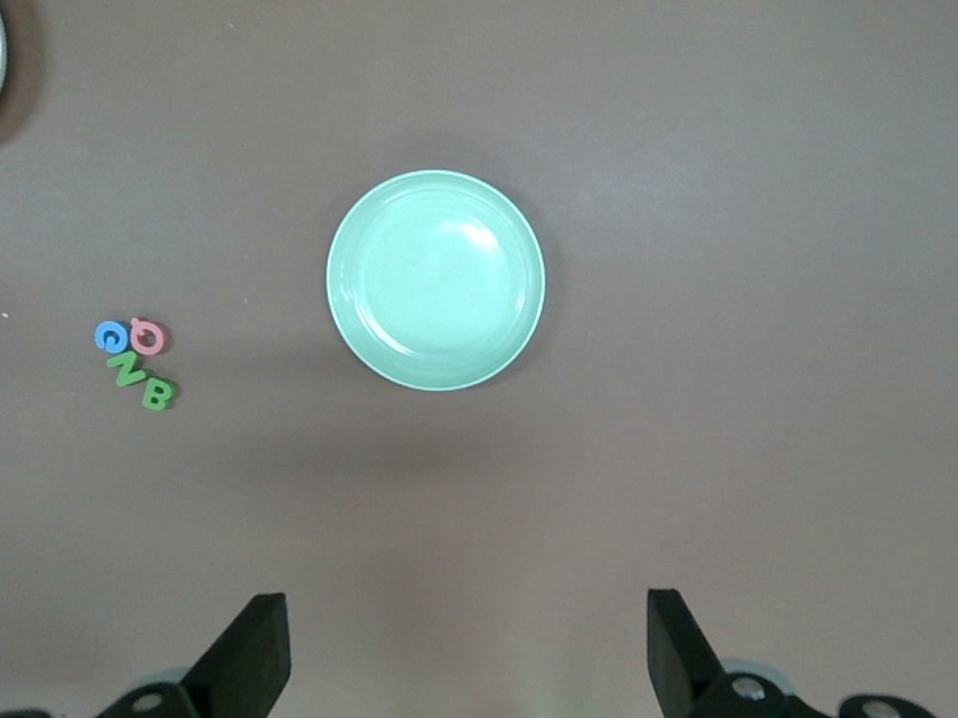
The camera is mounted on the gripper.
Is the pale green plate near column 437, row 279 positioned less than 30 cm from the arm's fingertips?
no
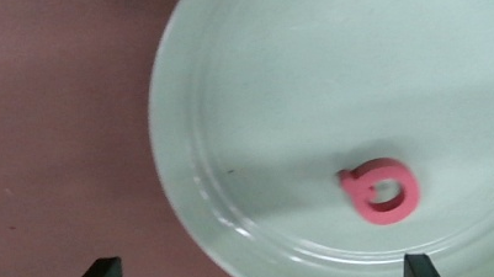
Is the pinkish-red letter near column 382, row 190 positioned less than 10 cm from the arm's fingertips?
yes
